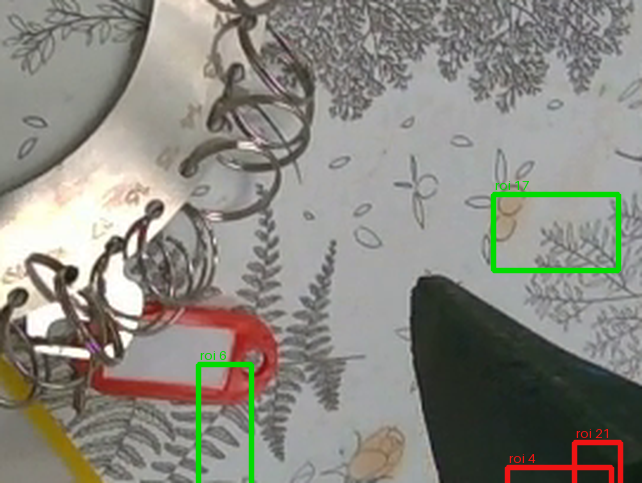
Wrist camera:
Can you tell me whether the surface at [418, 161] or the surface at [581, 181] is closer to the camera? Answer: The surface at [418, 161].
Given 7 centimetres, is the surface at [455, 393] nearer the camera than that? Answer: Nope.
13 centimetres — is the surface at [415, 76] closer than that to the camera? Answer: Nope.
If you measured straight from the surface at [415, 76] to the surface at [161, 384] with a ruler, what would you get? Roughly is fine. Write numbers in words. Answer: Ten centimetres.
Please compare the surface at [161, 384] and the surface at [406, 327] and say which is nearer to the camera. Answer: The surface at [161, 384].
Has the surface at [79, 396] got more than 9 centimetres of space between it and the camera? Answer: Yep.
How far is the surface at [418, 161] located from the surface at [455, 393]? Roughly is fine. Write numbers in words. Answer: Twelve centimetres.
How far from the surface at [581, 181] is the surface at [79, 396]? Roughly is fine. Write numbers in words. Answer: Sixteen centimetres.
